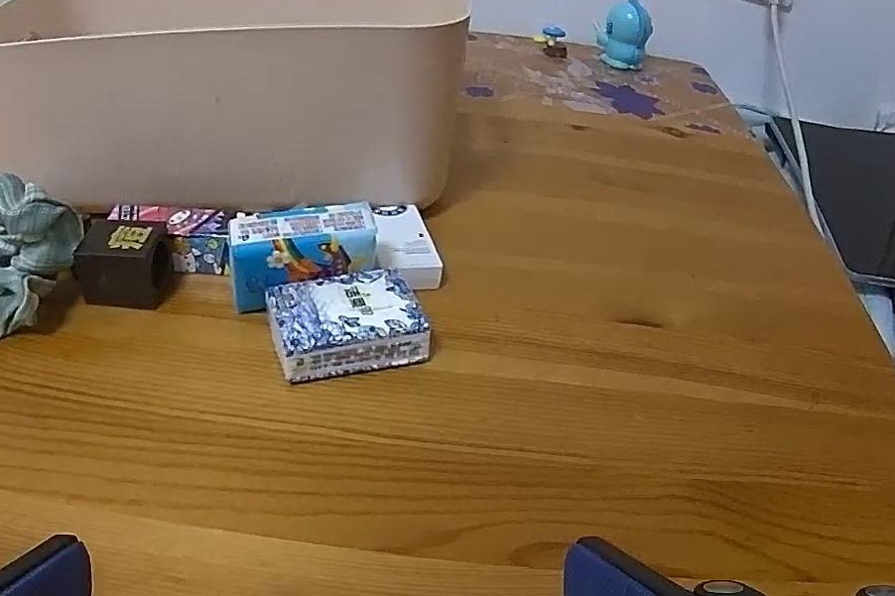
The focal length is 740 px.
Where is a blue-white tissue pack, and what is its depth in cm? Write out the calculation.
Position in the image: (351, 323)
Opposite edges: (272, 336), (423, 310)
Apparent size = √((423 − 272)² + (336 − 310)²) = 153 px
Actual size ≈ 6.7 cm
Depth = focal length × actual size ÷ apparent size = 740 × 6.7 ÷ 153 = 32.4 cm
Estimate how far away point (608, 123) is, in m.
0.541
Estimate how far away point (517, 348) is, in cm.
34.1
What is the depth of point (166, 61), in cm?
34.1
